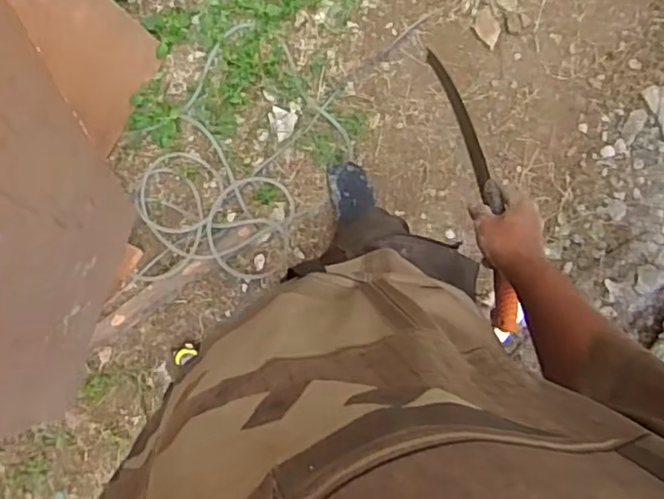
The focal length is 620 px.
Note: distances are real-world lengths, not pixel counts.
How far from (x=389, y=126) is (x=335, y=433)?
1129 millimetres

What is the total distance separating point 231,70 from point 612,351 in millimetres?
1104

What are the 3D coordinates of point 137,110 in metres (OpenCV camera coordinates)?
(-0.418, -0.298, 1.328)

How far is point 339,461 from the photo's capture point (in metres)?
0.277

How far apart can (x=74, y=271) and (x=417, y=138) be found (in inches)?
30.26

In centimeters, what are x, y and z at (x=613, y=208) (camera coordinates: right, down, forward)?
(63.4, -9.2, 138.9)

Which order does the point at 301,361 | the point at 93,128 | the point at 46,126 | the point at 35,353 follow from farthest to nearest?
1. the point at 93,128
2. the point at 35,353
3. the point at 46,126
4. the point at 301,361

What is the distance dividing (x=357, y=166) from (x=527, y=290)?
79.3 centimetres

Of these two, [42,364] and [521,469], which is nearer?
[521,469]

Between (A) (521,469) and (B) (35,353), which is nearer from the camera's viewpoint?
(A) (521,469)

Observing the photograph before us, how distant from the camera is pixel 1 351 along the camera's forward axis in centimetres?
71.1

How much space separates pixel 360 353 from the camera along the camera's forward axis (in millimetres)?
388

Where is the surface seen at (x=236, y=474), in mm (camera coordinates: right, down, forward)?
(-48, 113, 317)

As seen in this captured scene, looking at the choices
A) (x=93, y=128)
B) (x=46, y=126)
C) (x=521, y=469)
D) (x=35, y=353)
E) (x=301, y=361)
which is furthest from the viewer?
(x=93, y=128)

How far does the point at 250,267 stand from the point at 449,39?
661 mm

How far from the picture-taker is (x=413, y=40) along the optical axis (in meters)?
1.338

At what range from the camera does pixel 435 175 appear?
1.364m

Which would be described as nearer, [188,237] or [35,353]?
[35,353]

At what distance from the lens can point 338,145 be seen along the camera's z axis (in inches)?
53.05

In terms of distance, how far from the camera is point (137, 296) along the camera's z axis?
4.446 feet

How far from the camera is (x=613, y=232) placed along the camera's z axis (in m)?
1.381

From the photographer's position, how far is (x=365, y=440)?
0.282m

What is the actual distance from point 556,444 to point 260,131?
114.9 centimetres
